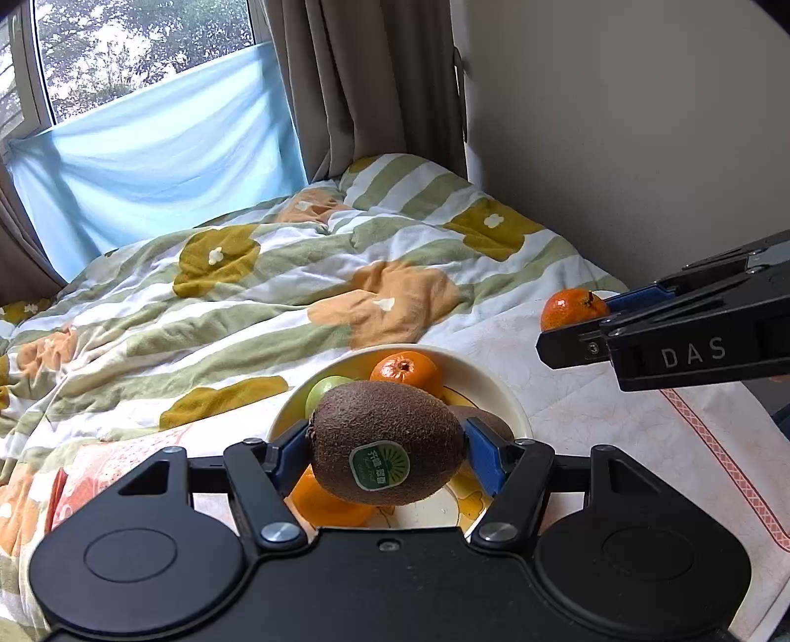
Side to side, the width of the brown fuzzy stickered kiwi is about 5.6 cm.
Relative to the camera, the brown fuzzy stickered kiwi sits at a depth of 11.9 cm.
